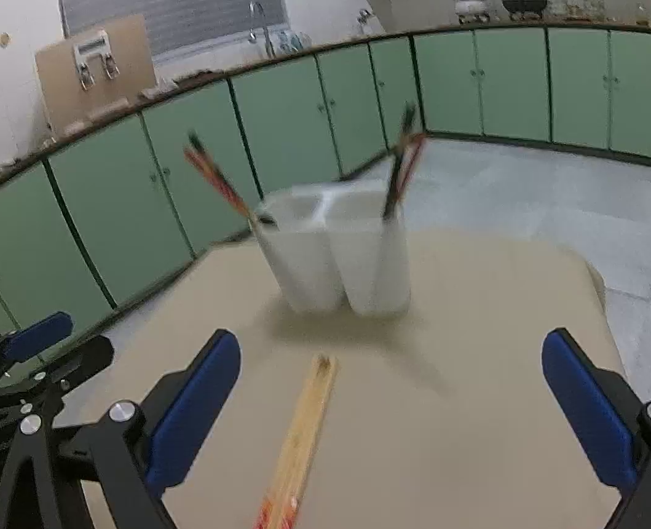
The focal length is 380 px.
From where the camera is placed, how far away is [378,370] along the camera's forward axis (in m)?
0.343

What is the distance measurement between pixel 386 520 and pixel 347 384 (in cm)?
13.8

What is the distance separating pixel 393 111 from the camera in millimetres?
2227

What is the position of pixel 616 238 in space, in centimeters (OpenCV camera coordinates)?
(106.7, -7.6, 109.1)

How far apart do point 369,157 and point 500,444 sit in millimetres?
2091

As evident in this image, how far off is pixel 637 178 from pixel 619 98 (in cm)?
44.9

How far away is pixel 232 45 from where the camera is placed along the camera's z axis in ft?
6.353

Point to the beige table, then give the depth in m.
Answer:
[452, 443], 0.258 m

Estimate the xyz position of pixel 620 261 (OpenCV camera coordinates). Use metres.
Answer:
(0.994, 0.011, 0.997)

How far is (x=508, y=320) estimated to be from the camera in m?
0.344

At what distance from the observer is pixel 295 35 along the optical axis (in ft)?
7.014

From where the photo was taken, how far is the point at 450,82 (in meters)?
2.125

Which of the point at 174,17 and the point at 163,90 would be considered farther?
the point at 174,17

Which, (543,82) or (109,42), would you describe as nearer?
(109,42)

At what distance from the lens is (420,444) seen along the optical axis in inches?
10.54

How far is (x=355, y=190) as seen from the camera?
387 mm

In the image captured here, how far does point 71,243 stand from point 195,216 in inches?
22.96

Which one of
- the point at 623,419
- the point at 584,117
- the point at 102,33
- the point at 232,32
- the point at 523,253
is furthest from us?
the point at 232,32
